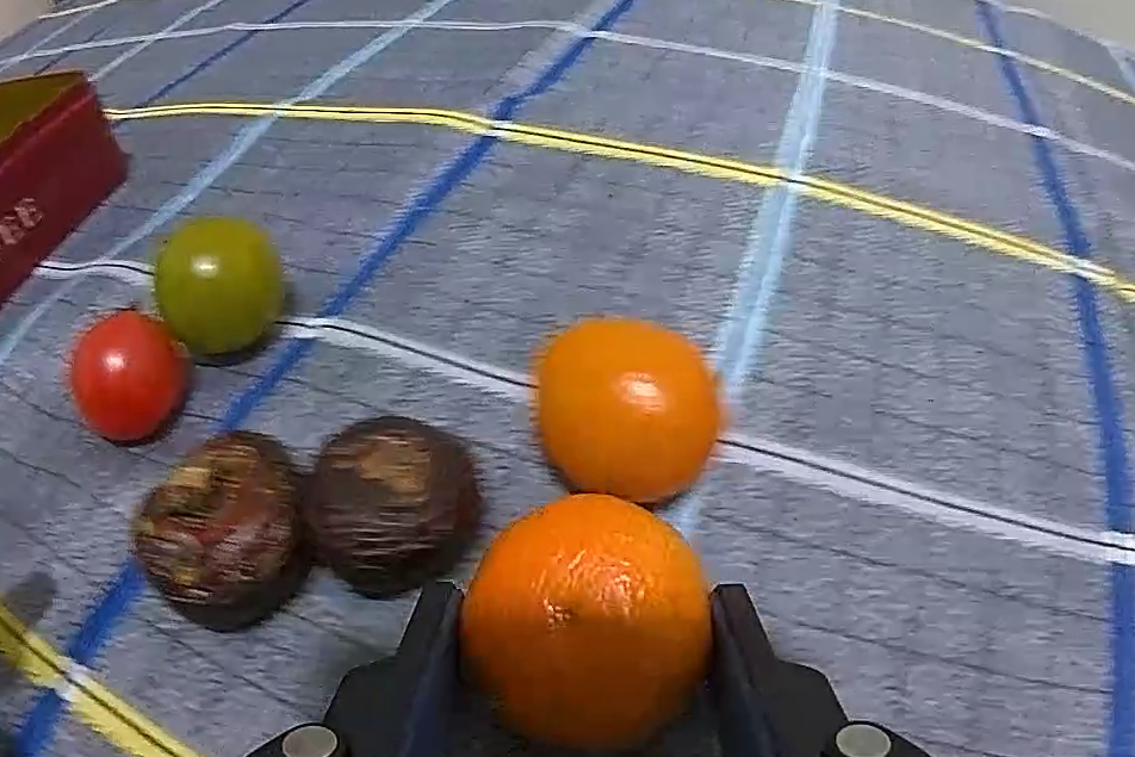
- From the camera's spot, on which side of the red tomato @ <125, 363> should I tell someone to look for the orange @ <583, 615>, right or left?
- right
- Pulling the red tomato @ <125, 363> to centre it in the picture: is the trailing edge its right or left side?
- left
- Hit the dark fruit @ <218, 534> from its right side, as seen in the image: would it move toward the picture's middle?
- no
